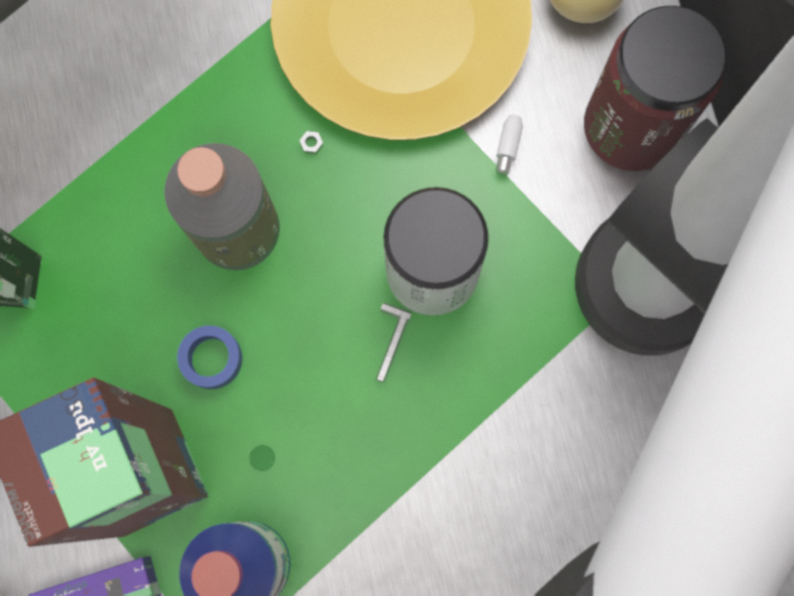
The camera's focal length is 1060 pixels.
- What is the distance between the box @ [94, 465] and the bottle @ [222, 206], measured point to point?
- 8.1 in
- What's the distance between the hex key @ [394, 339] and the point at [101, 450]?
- 11.0 in
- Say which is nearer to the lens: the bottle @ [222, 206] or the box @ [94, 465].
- The box
